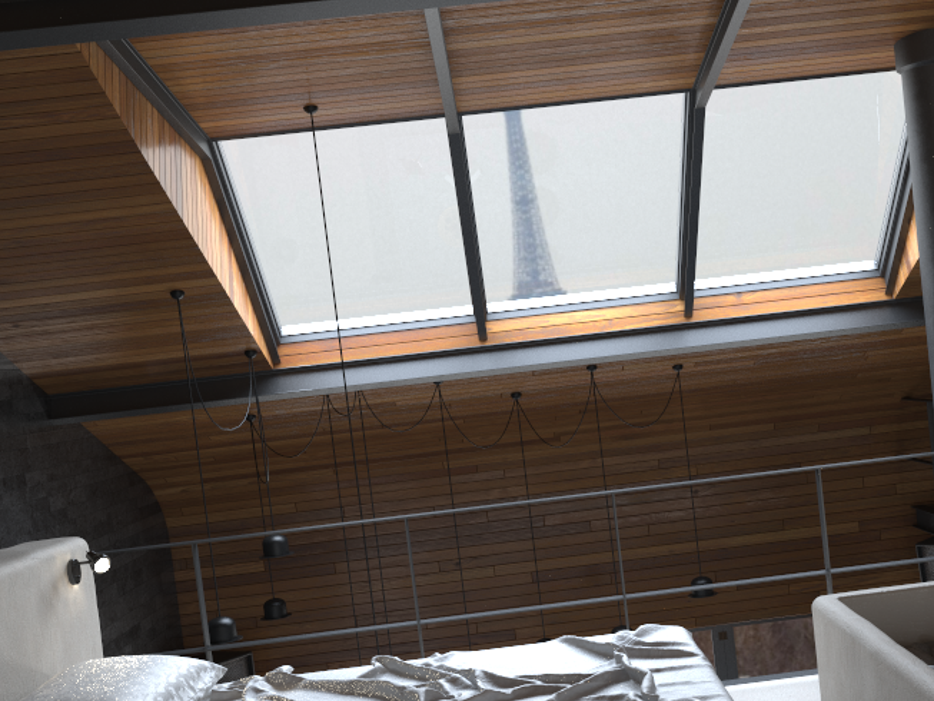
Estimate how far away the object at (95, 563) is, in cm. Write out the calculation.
Opposite edges: (67, 575), (110, 558)
Real span: about 15.0 cm
Apparent span = sqrt((110 - 67)^2 + (575 - 558)^2) = 46 px
Focal length: about 1270 px
Depth = focal length * real span / apparent span = 1270 * 15.0 / 46 = 414.1 cm
